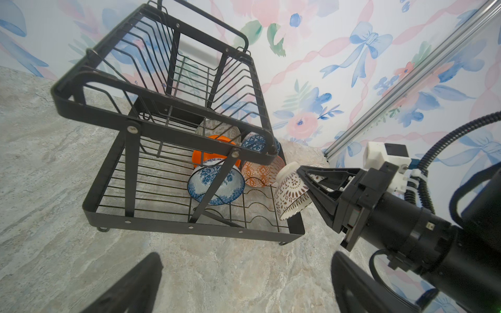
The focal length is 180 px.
Check whether the width of the white bowl near (290, 190) is under 2.8 cm. Yes or no? Answer: no
How much is the distance from the orange-patterned bowl near (260, 173) to the dish rack near (189, 230)? Tell me briefly. Answer: Straight line: 25.2 cm.
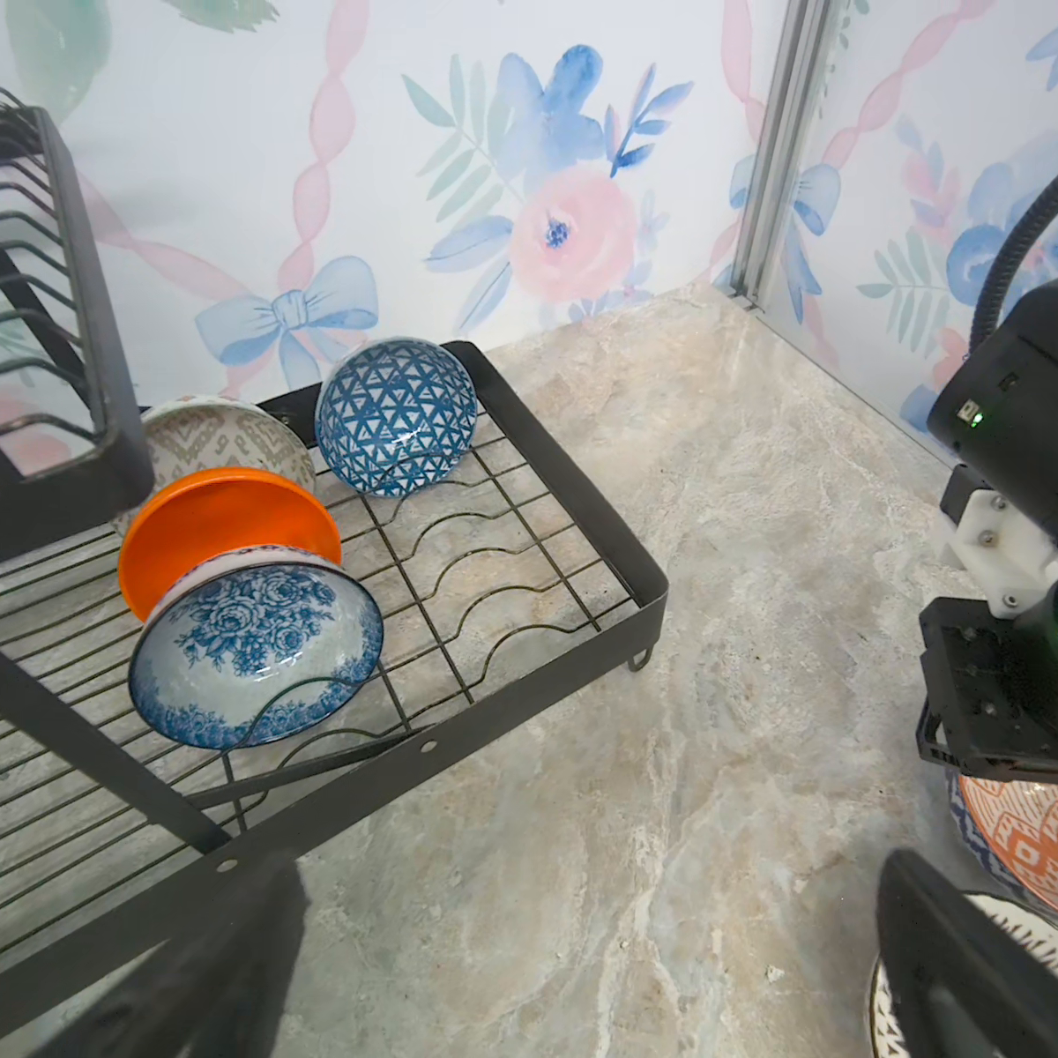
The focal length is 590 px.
Check whether the width of the blue triangle bowl near (396, 416) is under 7 cm. Yes or no? Answer: no
How much is the distance from the pale green geometric bowl near (214, 439) to the blue triangle bowl near (396, 416)? Tell me briefly. Answer: Straight line: 11.4 cm.
